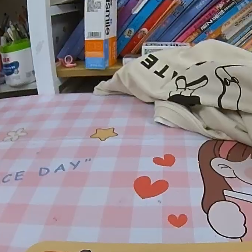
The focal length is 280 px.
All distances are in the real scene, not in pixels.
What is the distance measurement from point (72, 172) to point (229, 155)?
174mm

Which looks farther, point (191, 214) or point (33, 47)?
point (33, 47)

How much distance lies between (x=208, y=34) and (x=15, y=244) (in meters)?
0.478

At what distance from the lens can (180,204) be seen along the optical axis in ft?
0.751

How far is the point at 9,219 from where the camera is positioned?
0.753 ft

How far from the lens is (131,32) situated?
1.741 ft

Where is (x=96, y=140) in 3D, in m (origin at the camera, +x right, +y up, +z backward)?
(-0.037, -0.018, -0.342)

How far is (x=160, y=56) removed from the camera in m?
0.436

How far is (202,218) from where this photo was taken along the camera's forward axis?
8.33 inches

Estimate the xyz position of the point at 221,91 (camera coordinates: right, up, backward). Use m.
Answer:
(0.119, 0.047, -0.337)

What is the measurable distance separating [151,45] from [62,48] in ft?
0.643

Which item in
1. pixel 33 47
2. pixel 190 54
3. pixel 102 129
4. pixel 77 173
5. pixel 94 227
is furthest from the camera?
pixel 33 47

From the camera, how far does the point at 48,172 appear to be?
0.952 ft

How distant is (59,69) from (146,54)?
7.29 inches

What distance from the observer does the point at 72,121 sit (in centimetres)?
40.1

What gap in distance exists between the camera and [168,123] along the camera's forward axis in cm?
36.1

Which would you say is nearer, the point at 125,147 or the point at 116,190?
the point at 116,190

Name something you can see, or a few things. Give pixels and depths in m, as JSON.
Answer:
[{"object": "white tub", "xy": [17, 60], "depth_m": 0.571}, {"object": "mat", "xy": [39, 167], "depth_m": 0.301}, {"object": "books", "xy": [222, 16], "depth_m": 0.481}]
